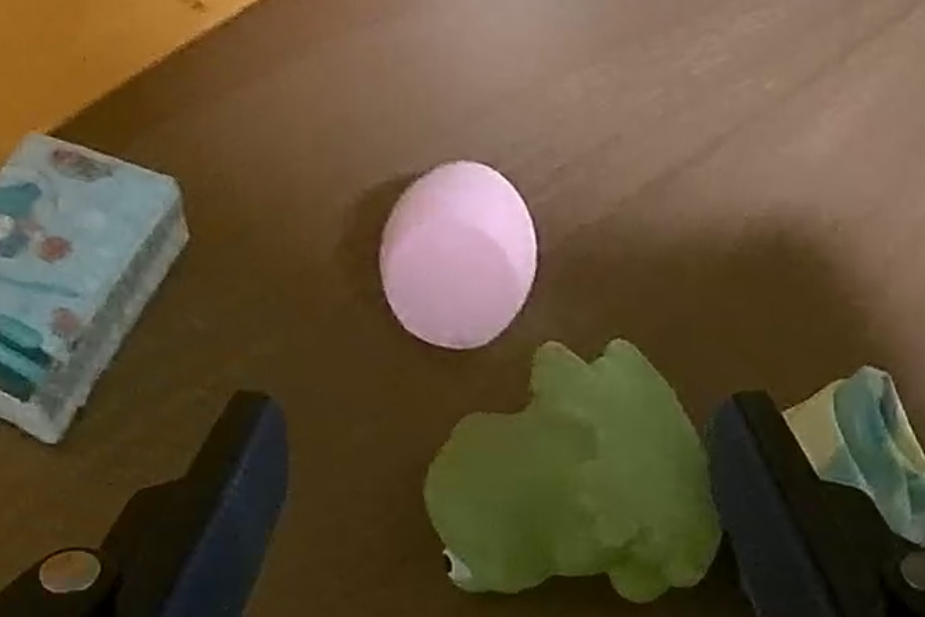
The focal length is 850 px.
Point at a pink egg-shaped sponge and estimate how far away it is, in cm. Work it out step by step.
Position in the image: (462, 253)
Opposite edges: (447, 349), (468, 163)
Span in pixels = sqrt((468 - 447)^2 + (349 - 163)^2) = 187 px
Physical span: about 4.5 cm
Distance from the camera = focal length * physical span / span in pixels = 850 * 4.5 / 187 = 20.5 cm
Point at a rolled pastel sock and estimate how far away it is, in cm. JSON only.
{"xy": [871, 447], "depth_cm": 15.4}
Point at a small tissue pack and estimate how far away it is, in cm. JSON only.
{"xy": [39, 287], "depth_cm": 17.4}
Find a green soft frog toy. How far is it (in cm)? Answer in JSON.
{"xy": [580, 495], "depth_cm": 14.8}
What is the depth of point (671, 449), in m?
0.162
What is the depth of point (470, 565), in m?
0.154
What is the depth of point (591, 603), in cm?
16.6
